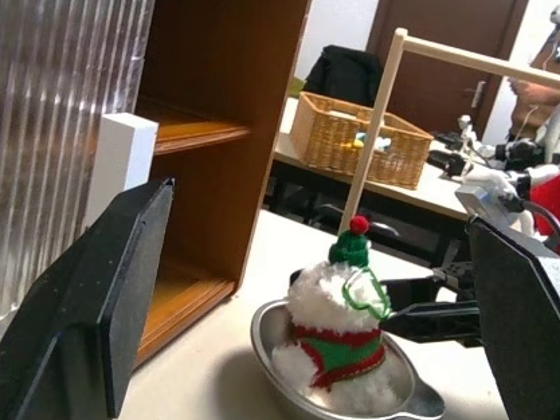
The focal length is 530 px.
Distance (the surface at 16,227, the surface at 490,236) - 20cm
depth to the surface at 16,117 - 21cm
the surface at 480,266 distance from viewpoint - 11cm
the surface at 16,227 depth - 23cm
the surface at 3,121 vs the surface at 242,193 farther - the surface at 242,193
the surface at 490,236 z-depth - 10cm
